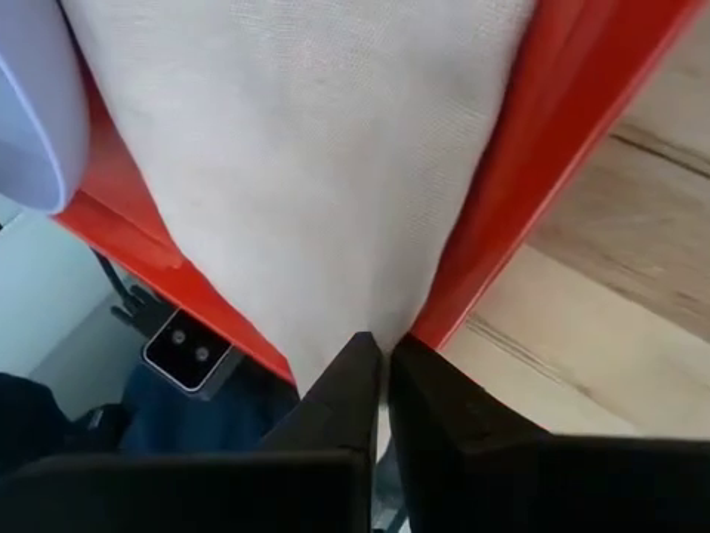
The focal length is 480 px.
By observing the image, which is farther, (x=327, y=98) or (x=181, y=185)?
(x=181, y=185)

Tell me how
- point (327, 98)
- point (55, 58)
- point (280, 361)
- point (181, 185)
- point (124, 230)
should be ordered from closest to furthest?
point (327, 98)
point (55, 58)
point (181, 185)
point (280, 361)
point (124, 230)

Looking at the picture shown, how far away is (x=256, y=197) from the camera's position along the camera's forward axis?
137 mm

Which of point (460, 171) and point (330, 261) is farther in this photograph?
point (330, 261)

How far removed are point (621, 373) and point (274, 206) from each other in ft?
0.350

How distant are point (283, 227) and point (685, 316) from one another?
0.101 metres

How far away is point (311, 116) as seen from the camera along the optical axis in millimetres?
103

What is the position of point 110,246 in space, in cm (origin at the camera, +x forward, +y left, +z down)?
(26.8, 14.1, -1.1)

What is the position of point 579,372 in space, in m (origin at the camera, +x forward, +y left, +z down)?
(0.144, -0.066, 0.031)

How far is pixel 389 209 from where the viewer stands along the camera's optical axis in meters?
0.106

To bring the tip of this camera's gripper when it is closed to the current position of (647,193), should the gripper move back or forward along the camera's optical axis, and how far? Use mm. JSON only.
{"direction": "back", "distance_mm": 20}

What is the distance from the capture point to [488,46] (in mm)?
71

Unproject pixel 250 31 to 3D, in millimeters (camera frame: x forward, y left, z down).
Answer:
(96, 21, -48)

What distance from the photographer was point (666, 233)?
9.4 centimetres

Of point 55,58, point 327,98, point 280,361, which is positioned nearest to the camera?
point 327,98

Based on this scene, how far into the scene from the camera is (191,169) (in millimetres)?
145

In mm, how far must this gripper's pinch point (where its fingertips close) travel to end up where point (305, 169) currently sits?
46

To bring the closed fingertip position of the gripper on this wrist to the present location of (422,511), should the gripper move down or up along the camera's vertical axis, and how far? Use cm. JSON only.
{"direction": "down", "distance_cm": 1.9}

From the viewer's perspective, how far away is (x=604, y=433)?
0.552 ft

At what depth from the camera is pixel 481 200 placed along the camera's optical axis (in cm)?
9.3

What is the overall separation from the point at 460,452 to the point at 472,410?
0.011m

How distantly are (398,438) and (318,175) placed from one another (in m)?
0.062

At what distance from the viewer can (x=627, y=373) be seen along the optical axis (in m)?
0.133

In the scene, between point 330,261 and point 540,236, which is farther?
point 330,261

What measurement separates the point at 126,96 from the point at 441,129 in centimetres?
9.7

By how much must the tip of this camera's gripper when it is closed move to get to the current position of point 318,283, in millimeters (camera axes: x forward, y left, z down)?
(37, 17, -13)

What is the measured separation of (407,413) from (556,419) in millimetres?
118
